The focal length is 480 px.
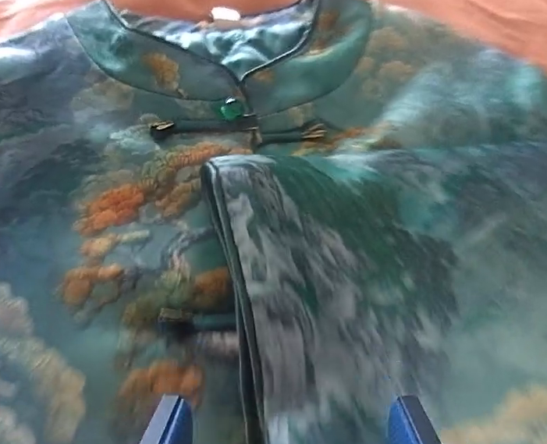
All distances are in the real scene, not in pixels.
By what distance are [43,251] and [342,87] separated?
16.3cm

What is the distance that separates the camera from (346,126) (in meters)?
0.22

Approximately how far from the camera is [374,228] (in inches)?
6.72

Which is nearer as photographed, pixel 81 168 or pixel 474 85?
pixel 81 168

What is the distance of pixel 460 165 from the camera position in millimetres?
208

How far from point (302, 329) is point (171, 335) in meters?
0.04

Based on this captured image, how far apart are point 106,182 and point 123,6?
0.624ft

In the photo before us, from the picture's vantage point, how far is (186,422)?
0.10 meters

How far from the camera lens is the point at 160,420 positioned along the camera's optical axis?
0.321ft

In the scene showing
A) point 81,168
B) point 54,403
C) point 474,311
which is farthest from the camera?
point 81,168

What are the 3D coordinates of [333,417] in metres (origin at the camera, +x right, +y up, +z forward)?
(0.016, -0.052, 0.122)

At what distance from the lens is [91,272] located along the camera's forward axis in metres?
0.16

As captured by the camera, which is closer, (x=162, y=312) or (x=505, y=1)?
(x=162, y=312)

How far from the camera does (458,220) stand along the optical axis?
183 millimetres

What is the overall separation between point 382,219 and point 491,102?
0.410ft

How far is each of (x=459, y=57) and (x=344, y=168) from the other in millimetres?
142

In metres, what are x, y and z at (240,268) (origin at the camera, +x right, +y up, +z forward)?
(-0.010, -0.014, 0.146)

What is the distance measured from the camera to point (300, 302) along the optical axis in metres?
0.14

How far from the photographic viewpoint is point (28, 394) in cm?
12.8

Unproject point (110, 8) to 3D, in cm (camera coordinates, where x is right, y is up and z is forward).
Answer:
(-9.3, 12.5, 24.9)

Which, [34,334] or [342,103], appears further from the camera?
[342,103]

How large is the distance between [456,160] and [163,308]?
144mm

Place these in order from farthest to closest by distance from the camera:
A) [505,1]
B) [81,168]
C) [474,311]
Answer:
[505,1] > [81,168] > [474,311]
